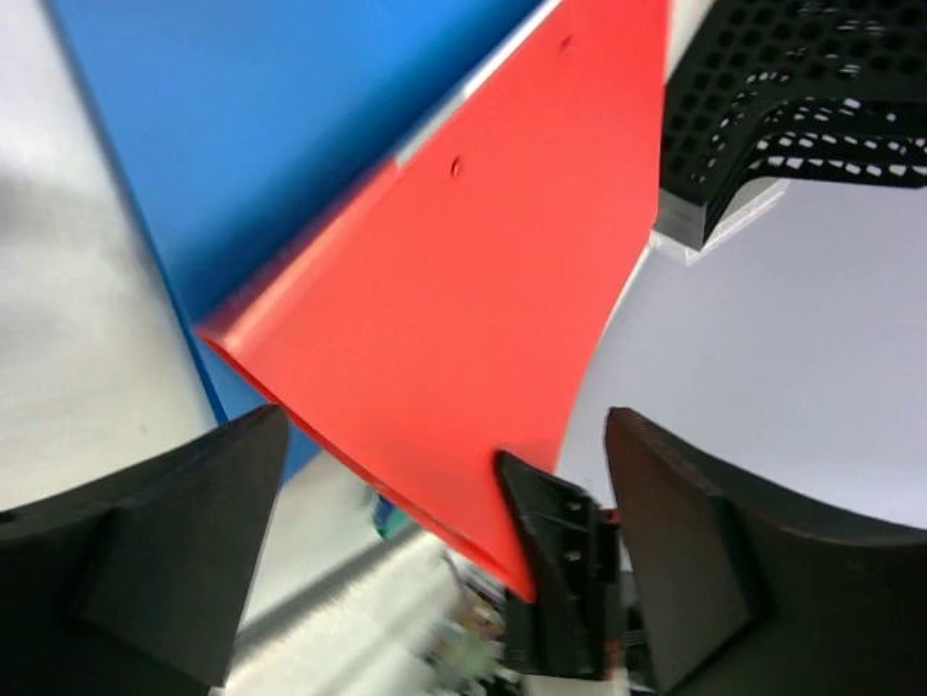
Q: If a wiper moved rightward across the whole photo, which would it pass later, the blue folder at (239, 109) or the thin red plastic folder at (426, 332)?
1: the thin red plastic folder
2: the blue folder
A: 1
Q: To find the thin red plastic folder at (426, 332) in the image after spotting the blue folder at (239, 109), should I look left or right?
1: right
2: left
A: 1
Q: If a robot cleared objects in order of distance from the camera, nearest first, would the blue folder at (239, 109) be cleared before the thin red plastic folder at (426, 332)?
1: no
2: yes
A: 2
Q: Does the thin red plastic folder at (426, 332) fail to be farther from the camera than the blue folder at (239, 109)?
1: no
2: yes
A: 1
